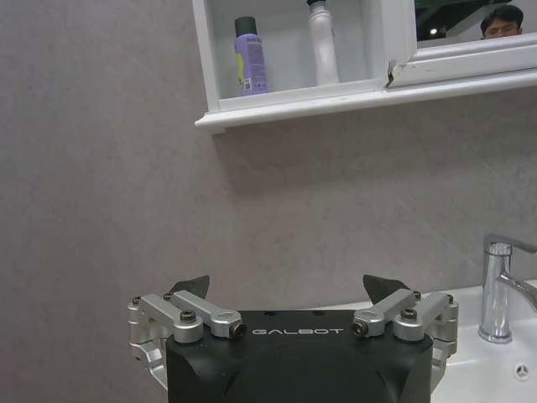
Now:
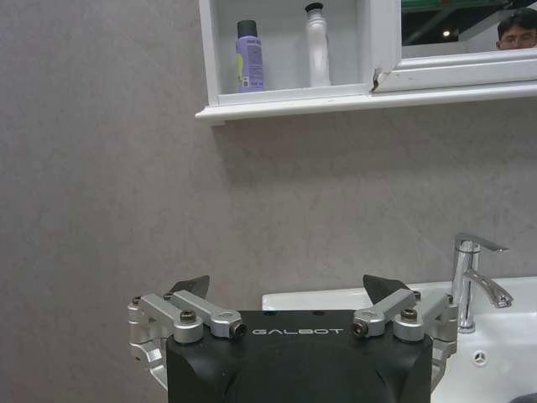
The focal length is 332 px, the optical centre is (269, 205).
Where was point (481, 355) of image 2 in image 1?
[523, 368]
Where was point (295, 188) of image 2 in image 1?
[305, 196]
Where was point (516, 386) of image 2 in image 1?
out of view
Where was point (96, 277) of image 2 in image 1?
[95, 303]
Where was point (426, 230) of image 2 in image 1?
[449, 233]
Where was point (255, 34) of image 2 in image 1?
[255, 32]
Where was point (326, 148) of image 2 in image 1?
[337, 151]
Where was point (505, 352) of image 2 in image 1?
out of view
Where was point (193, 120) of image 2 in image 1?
[192, 129]
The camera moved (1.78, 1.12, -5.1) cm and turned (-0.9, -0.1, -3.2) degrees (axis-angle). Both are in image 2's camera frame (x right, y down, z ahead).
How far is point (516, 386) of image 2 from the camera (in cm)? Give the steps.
In image 1: out of view, so can't triangulate
Estimated depth ~ 58.8 cm
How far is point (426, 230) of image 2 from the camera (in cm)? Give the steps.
In image 1: (449, 233)
Lens distortion: small
Corrected for the turn = (449, 233) rotated by (0.9, 0.1, 3.2) degrees = (448, 238)
Parallax in x = 448 - 426 = 22 px
Pixels from centre = 448 - 269 = 179 px
Depth = (focal length * move right - pixels from centre * move ahead) / parallax = (332 * 1.78 - 179 * (-5.1)) / 22 = (590.96 - (-912.9)) / 22 = 1503.86 / 22 = 68.4 cm
